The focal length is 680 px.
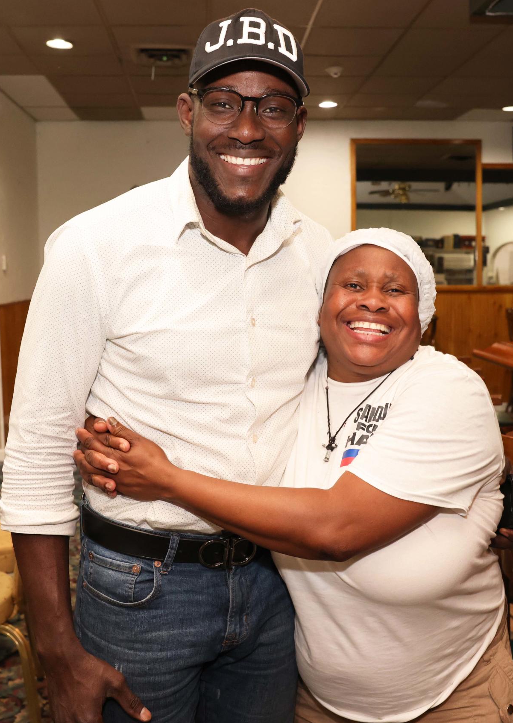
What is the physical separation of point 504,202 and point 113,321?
7994mm

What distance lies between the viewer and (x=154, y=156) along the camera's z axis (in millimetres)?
7899

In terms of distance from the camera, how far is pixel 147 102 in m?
7.04

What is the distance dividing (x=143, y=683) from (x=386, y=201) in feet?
24.9

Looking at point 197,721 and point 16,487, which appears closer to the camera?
point 16,487

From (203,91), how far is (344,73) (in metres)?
5.07

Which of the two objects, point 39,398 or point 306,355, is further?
point 306,355

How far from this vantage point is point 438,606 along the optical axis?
1369mm

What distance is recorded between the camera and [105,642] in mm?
1331

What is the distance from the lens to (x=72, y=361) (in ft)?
4.14

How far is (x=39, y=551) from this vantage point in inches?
51.4

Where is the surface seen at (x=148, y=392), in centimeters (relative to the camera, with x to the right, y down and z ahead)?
(-21, 6, 132)

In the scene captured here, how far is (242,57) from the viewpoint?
133 cm

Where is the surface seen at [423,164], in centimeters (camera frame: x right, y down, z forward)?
(202, -238, 824)

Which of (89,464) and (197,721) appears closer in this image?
(89,464)

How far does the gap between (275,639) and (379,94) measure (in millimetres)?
6286

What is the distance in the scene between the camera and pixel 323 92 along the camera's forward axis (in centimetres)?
661

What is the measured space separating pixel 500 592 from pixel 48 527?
0.99 metres

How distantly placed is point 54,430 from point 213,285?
419 mm

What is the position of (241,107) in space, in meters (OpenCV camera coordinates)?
(-0.03, -0.51, 1.38)

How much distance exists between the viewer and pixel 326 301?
5.00ft
